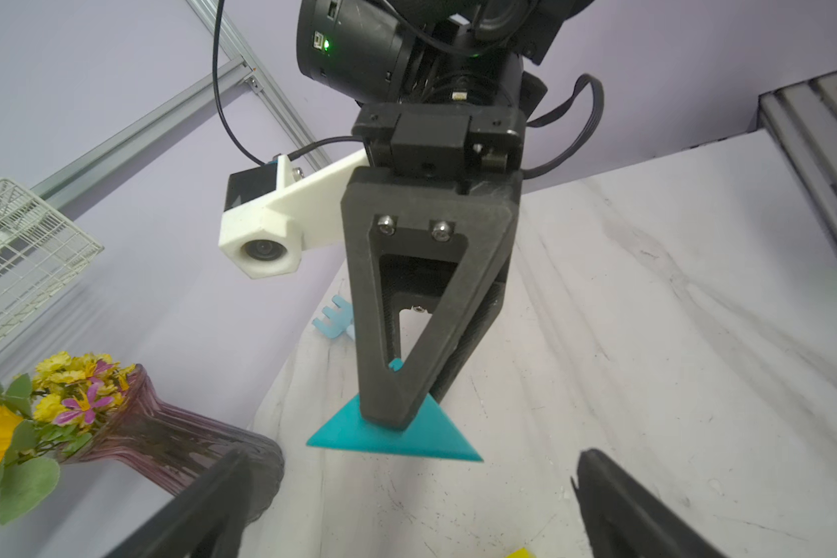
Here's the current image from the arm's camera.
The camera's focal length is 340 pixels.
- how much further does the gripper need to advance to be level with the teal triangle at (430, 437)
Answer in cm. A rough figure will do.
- Moving straight along its axis, the tool tip reaches the level of the teal triangle at (430, 437) after 1 cm.
